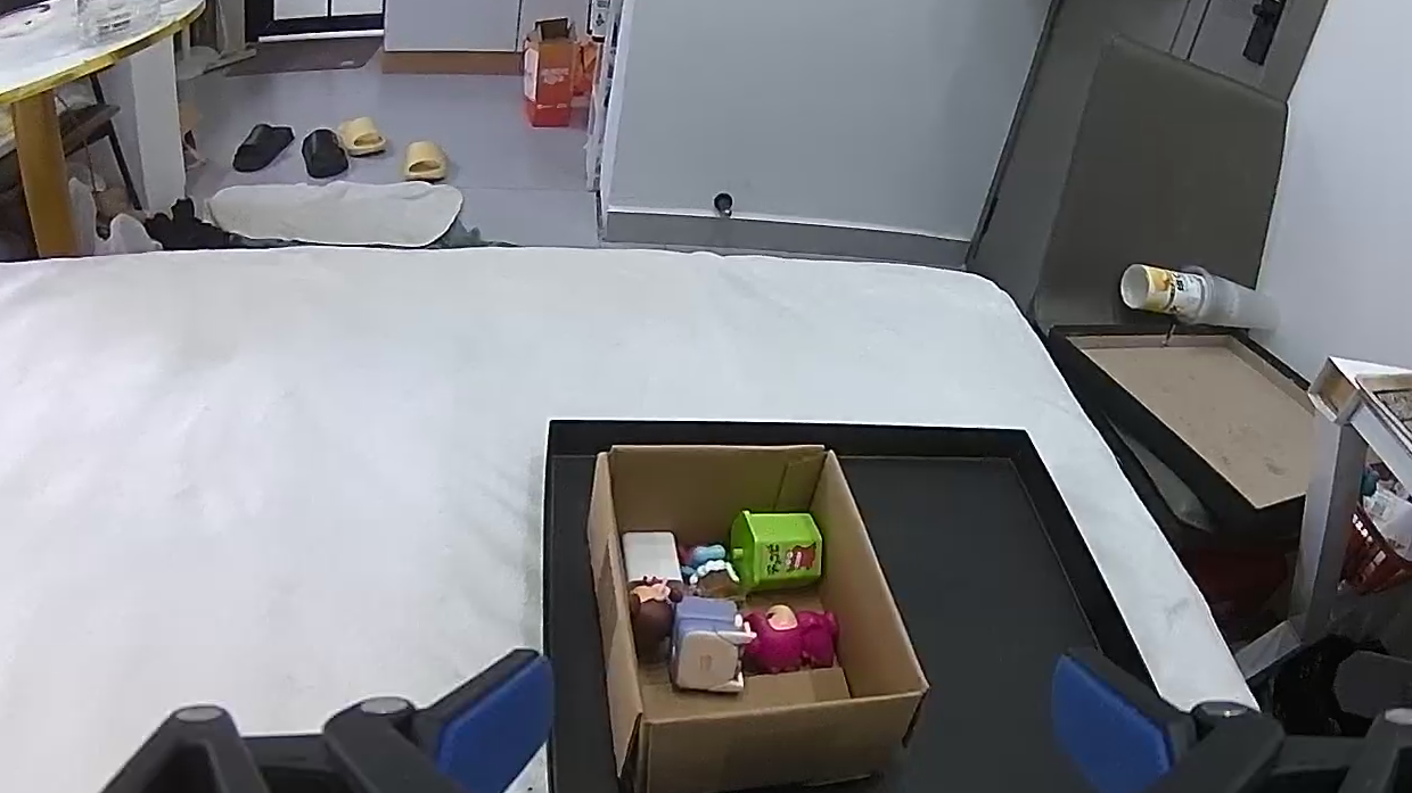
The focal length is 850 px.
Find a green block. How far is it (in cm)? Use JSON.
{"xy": [778, 547], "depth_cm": 53.9}
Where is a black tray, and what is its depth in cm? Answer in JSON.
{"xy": [977, 564], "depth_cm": 64.7}
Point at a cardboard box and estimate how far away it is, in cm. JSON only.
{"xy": [886, 667], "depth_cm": 47.1}
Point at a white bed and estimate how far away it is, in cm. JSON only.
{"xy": [226, 428], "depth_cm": 58.7}
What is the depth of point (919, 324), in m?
0.906
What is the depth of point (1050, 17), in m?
1.668
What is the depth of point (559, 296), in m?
0.814
